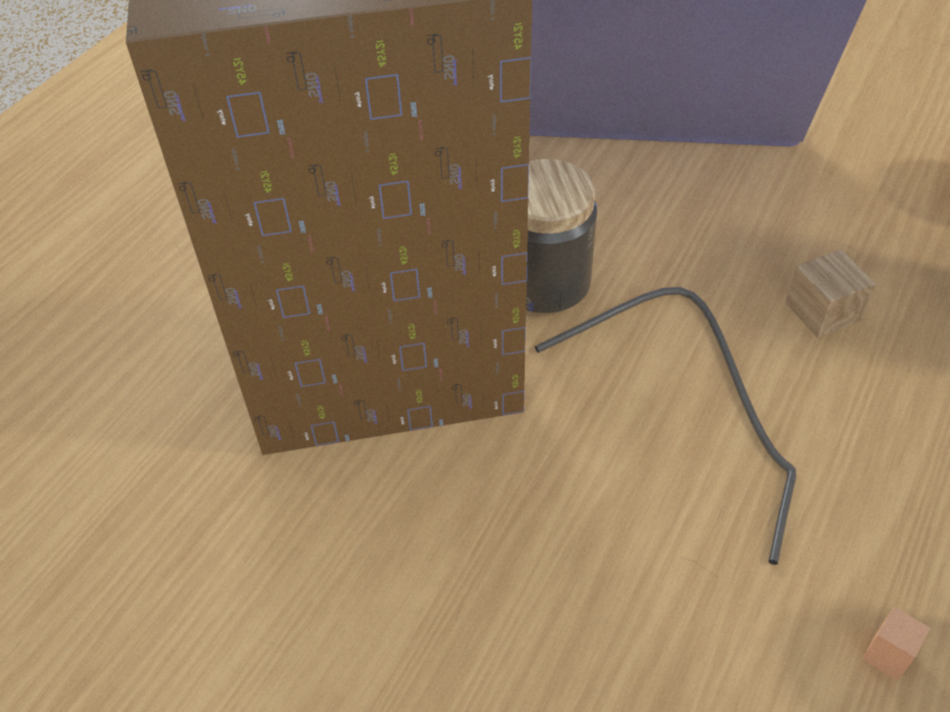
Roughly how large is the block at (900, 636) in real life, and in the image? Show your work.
True span ≈ 3.6 cm
Edge pixels: (880, 670), (912, 617)
Span in pixels = √((912 - 880)² + (670 - 617)²) = 62 px
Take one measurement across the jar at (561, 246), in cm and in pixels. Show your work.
True span ≈ 10.7 cm
Edge pixels: (560, 310), (563, 161)
Span in pixels = √((563 - 560)² + (310 - 161)²) = 149 px
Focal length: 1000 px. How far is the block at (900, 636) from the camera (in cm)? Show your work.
Depth = focal length · true span / span in pixels = 1000 · 3.6 / 62 = 58.1 cm
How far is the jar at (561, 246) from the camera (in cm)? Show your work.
Depth = focal length · true span / span in pixels = 1000 · 10.7 / 149 = 71.8 cm
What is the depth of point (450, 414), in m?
0.67
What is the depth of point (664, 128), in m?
0.85
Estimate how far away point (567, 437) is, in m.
0.67
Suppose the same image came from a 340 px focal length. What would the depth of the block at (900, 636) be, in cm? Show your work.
Depth = focal length · true span / span in pixels = 340 · 3.6 / 62 = 19.7 cm
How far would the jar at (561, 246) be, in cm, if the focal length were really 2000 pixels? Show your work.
Depth = focal length · true span / span in pixels = 2000 · 10.7 / 149 = 143.6 cm
